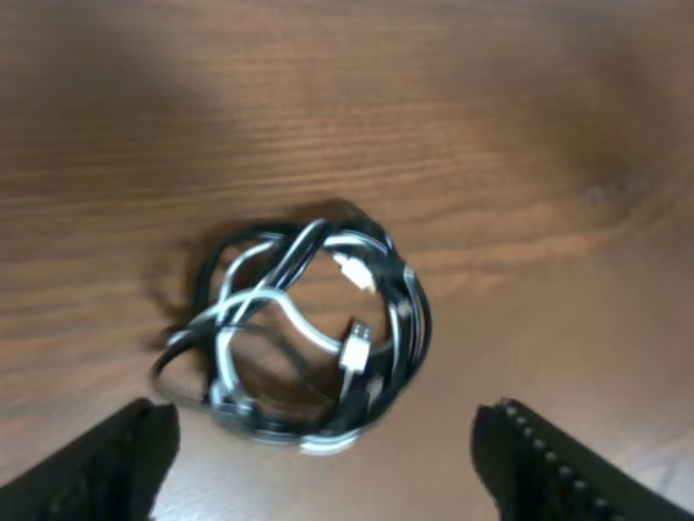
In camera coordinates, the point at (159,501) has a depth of 0.21m.
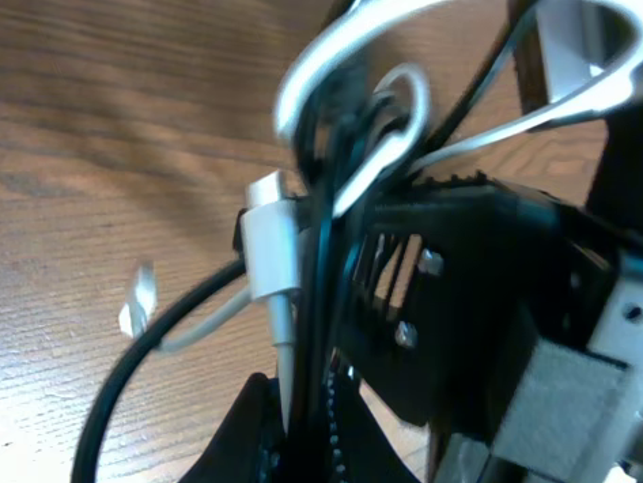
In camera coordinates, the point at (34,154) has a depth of 0.22m.
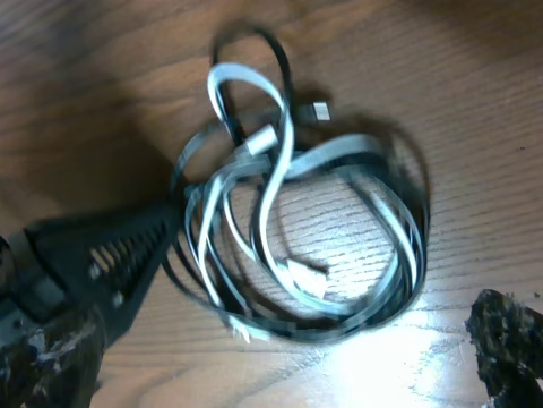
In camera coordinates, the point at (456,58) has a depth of 0.17m.
